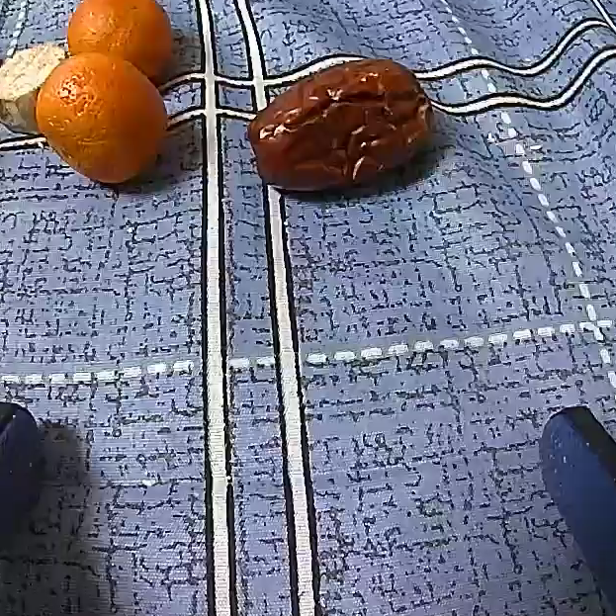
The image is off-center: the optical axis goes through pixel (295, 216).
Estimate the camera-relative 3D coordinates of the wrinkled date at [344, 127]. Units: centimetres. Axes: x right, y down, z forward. (1.3, -2.5, 13.8)
